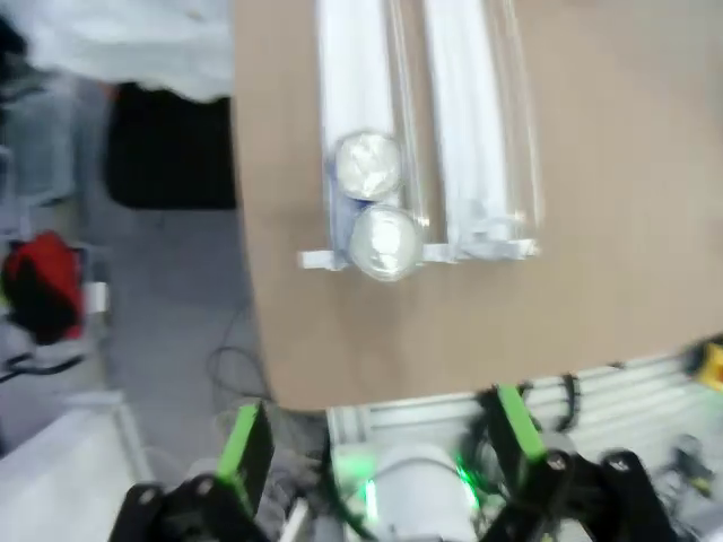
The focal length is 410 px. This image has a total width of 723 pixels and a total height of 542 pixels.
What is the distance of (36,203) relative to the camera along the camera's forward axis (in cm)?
108.6

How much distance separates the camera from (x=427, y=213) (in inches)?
16.29

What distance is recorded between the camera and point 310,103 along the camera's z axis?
0.39 meters

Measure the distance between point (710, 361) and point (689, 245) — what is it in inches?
11.98

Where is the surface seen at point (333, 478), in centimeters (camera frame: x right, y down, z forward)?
(-5.6, 29.7, 60.2)

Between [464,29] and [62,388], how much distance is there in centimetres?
181.6

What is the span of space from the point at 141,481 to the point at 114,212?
1073mm

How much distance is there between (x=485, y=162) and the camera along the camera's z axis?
40.5cm

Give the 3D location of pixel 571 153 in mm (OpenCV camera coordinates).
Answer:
(234, -160, 416)

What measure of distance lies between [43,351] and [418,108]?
5.220ft

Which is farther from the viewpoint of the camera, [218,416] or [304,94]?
[218,416]

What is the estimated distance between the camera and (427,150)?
405 millimetres

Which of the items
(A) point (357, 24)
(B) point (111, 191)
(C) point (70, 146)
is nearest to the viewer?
(A) point (357, 24)

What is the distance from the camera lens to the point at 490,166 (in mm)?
406

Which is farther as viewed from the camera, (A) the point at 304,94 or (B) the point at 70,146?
(B) the point at 70,146

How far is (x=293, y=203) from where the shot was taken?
406 mm

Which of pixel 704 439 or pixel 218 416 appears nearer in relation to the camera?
pixel 704 439

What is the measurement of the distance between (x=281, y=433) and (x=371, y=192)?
4.237 ft

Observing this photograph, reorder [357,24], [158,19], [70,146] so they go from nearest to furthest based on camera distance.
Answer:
[357,24], [158,19], [70,146]

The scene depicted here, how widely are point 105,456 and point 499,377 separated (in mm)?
1470

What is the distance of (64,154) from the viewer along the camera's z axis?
105.7 cm

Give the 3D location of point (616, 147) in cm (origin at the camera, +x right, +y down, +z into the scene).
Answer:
(30.4, -17.7, 41.8)

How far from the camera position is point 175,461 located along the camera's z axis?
1388 millimetres
